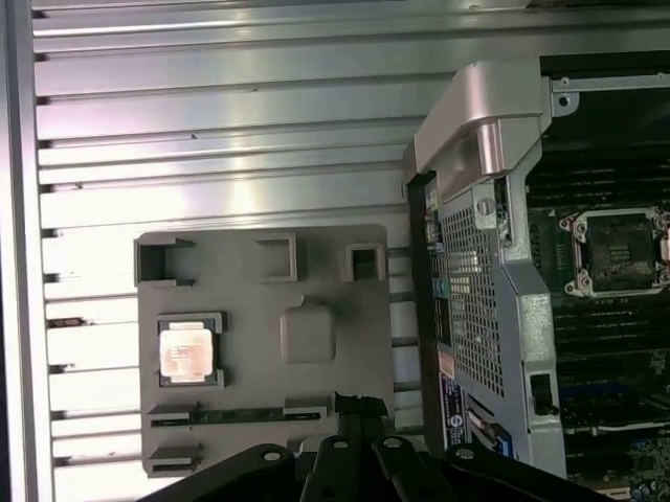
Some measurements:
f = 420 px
[request] Give the depth of the spot at (377, 271) relative to the camera.
[reply] 33 centimetres
[request] How far is the cpu near (188, 348) away from the motherboard socket near (617, 251)?
[reply] 37 centimetres
[request] For this image, determine the depth of the motherboard socket near (617, 251).
[reply] 36 centimetres
